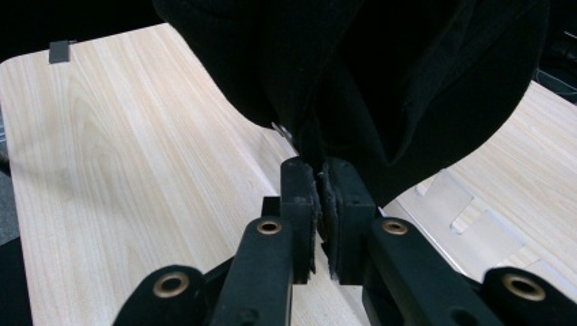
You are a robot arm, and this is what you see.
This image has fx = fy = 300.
viewer distance to the surface at (232, 109): 34 centimetres.
measured depth of the surface at (217, 159): 29 centimetres.
far object the surface at (104, 60) vs the surface at (330, 238): The surface at (104, 60).
farther from lens, the surface at (229, 253) or the surface at (336, 182): The surface at (229, 253).
depth reading for the surface at (354, 275): 8 centimetres.
3D dist the surface at (217, 159) to the surface at (336, 182): 22 centimetres.
distance from the surface at (104, 60) to the surface at (354, 275): 42 centimetres.
